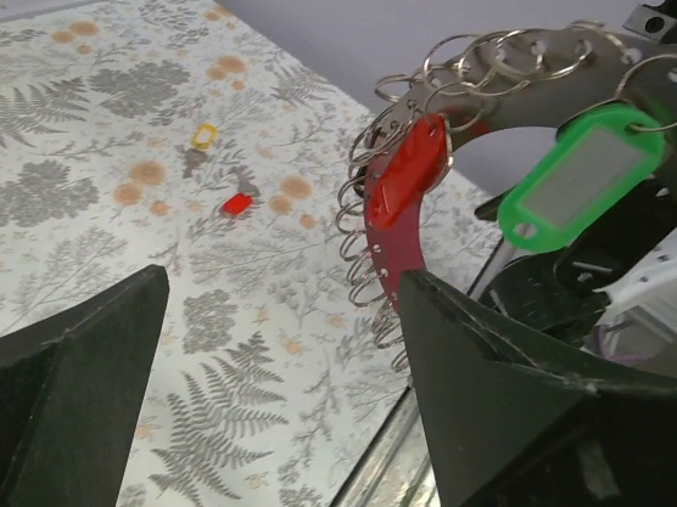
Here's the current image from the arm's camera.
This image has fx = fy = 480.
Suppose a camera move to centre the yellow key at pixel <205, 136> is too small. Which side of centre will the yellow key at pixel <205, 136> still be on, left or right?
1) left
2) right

1

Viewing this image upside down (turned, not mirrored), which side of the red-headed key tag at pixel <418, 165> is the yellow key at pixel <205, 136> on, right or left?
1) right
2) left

1

